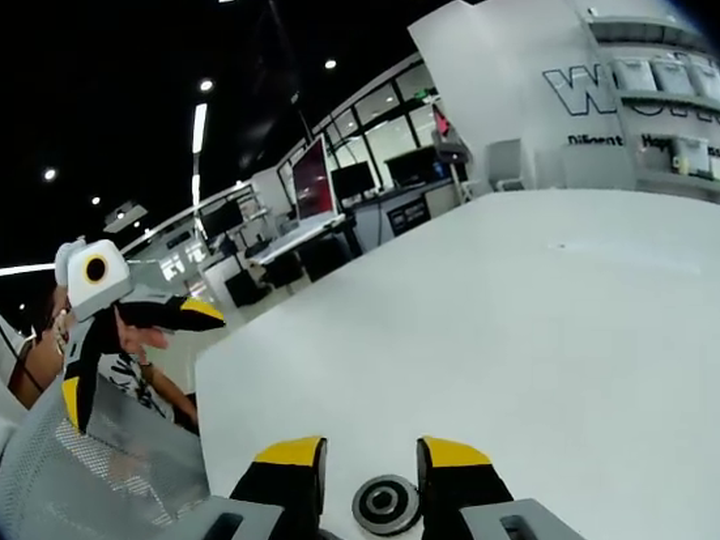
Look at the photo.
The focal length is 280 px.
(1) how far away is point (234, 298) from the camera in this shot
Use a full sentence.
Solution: Looking through the camera, point (234, 298) is about 355.8 cm away.
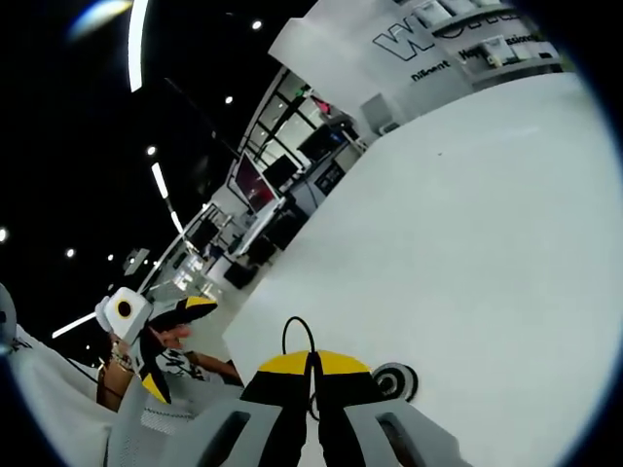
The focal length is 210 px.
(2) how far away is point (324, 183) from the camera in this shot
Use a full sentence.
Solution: Looking through the camera, point (324, 183) is about 215.3 cm away.
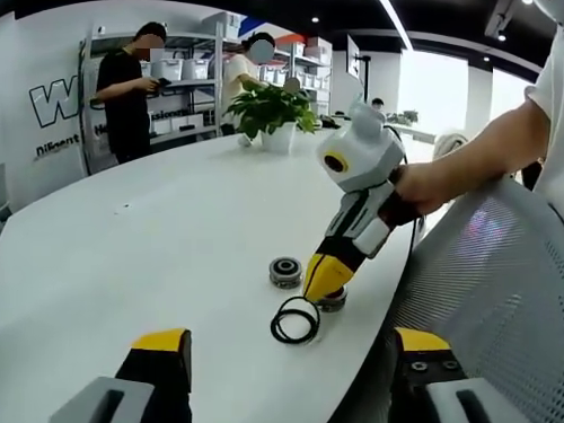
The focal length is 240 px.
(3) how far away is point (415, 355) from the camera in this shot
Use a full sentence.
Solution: Looking through the camera, point (415, 355) is about 7.1 cm away.
